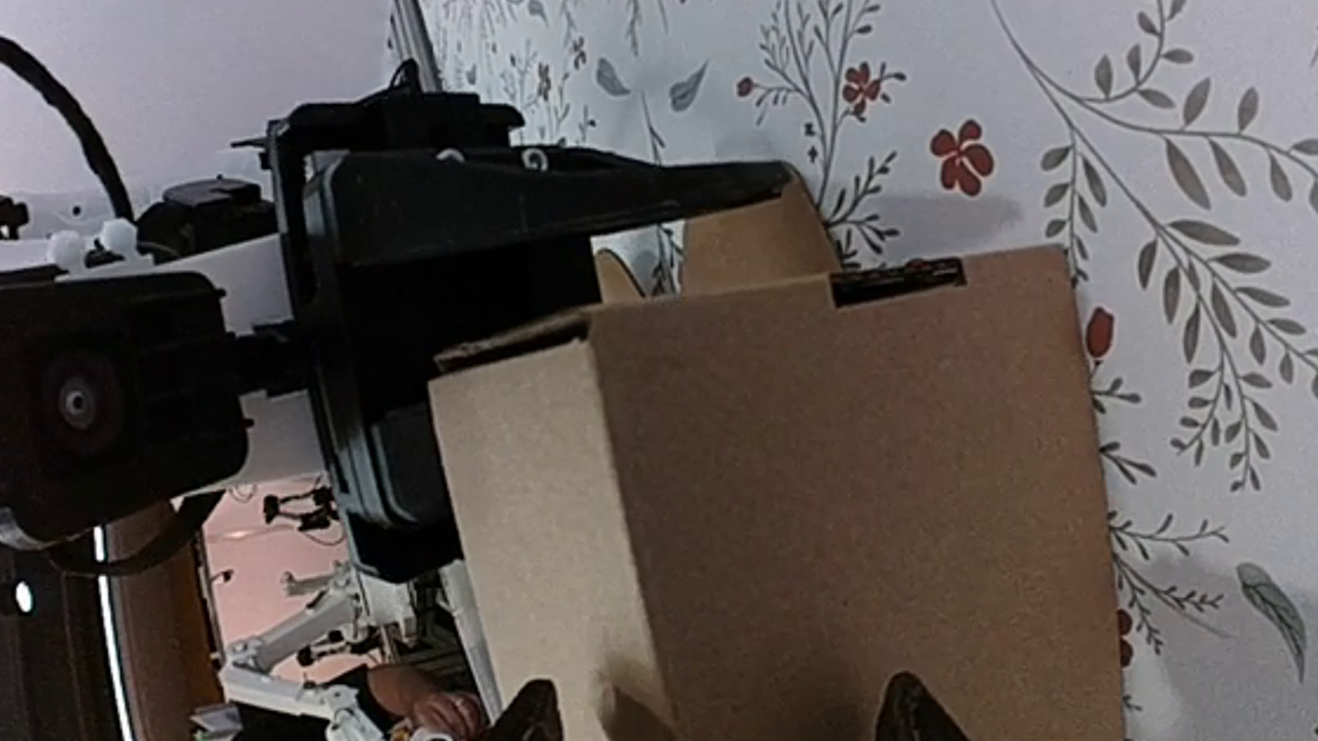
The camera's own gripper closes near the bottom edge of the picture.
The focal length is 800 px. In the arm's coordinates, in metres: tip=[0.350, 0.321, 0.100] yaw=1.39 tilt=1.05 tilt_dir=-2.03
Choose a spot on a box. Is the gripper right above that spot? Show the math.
Box: pixel (744, 504)
Where the gripper would land: (976, 599)
Offset right in the image ≈ 0.000 m
Offset up in the image ≈ 0.029 m
Image right, in the arm's axes = (cos(yaw), sin(yaw)) = (cos(1.39), sin(1.39)) = (0.180, 0.984)
Image up, in the arm's axes = (-sin(yaw), cos(yaw)) = (-0.984, 0.180)
Move = offset right * image right + offset up * image up = 0.000 * (0.180, 0.984) + 0.029 * (-0.984, 0.180) = (-0.029, 0.005) m
Target = tip + move = (0.350, 0.321) + (-0.029, 0.005) = (0.321, 0.326) m
Length of the move = sqrt((-0.029)^2 + 0.005^2) = 0.029 m
Lined up (within 0.02 m)? 0.029 >= 0.02, so no
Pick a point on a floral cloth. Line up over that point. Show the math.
Floral cloth: pixel (1112, 1)
Where the gripper would land: (976, 599)
Offset right in the image ≈ -0.008 m (measured in the arm's xy plane; from this camera angle, the point appears right of the landing spot)
Offset up in the image ≈ 0.097 m
Image right, in the arm's axes = (cos(yaw), sin(yaw)) = (cos(1.39), sin(1.39)) = (0.180, 0.984)
Image up, in the arm's axes = (-sin(yaw), cos(yaw)) = (-0.984, 0.180)
Move = offset right * image right + offset up * image up = -0.008 * (0.180, 0.984) + 0.097 * (-0.984, 0.180) = (-0.097, 0.010) m
Target = tip + move = (0.350, 0.321) + (-0.097, 0.010) = (0.253, 0.331) m
Length of the move = sqrt((-0.097)^2 + 0.010^2) = 0.098 m
Already lined up (within 0.02 m)? 0.098 >= 0.02, so no
